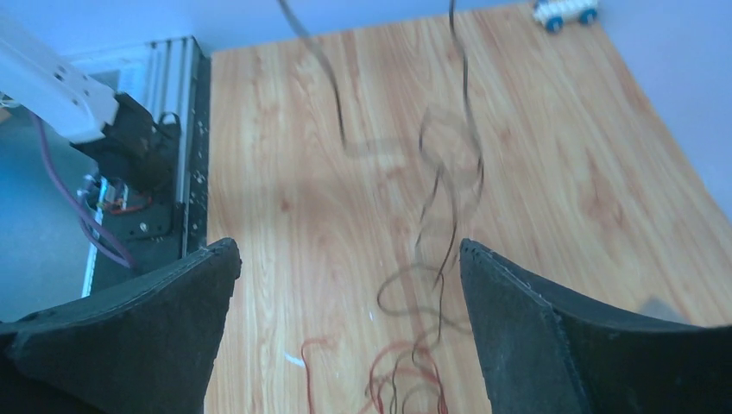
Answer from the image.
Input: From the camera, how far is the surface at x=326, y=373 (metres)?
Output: Looks like 0.440 metres.
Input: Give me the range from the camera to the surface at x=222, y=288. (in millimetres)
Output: Approximately 130 millimetres.
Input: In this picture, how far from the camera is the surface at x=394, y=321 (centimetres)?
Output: It's 46.1 centimetres away.
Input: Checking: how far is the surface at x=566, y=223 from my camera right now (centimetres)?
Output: I'd estimate 50.2 centimetres.
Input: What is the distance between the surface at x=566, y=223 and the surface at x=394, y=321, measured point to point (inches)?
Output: It's about 10.6 inches.
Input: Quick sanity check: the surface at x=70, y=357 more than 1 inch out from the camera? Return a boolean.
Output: true
